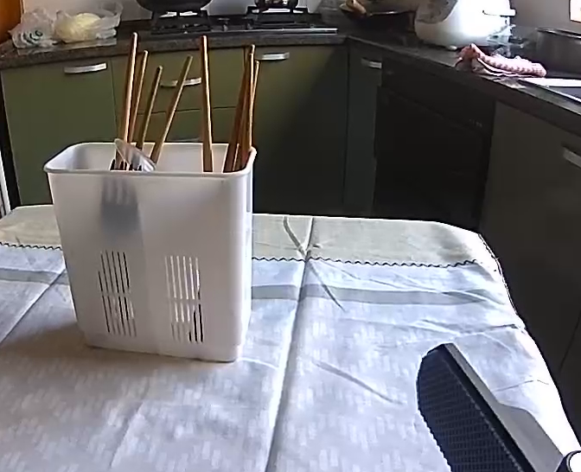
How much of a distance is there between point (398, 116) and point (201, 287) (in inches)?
52.95

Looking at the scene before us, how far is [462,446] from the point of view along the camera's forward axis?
92 mm

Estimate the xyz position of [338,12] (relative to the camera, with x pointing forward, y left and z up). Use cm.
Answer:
(225.3, -24.3, 99.5)

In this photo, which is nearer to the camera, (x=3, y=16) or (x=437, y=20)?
(x=437, y=20)

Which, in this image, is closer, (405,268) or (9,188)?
(405,268)

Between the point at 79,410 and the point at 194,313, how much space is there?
11.1 cm

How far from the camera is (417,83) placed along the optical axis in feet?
4.78

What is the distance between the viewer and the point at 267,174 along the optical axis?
2.05 m

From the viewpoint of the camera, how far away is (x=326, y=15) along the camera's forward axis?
2.20m

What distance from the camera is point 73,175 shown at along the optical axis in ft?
1.10

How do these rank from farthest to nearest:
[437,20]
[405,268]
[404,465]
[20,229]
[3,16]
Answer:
[3,16] → [437,20] → [20,229] → [405,268] → [404,465]

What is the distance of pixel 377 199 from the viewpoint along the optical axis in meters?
1.84

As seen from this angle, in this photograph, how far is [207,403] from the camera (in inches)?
14.42

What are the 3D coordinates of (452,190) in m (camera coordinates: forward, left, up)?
(1.374, -0.435, 0.115)

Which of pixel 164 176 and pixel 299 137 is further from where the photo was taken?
pixel 299 137

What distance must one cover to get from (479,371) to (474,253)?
0.20 m

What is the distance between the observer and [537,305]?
42.56 inches

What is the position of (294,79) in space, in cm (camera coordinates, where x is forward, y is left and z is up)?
(189.4, -2.4, 57.0)

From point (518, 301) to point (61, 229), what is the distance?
106.7 centimetres

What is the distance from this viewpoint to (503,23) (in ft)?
5.08

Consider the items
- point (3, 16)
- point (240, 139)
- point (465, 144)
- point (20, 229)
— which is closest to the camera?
point (240, 139)

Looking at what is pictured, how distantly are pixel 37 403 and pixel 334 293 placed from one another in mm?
279

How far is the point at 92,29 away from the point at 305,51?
81.3 centimetres
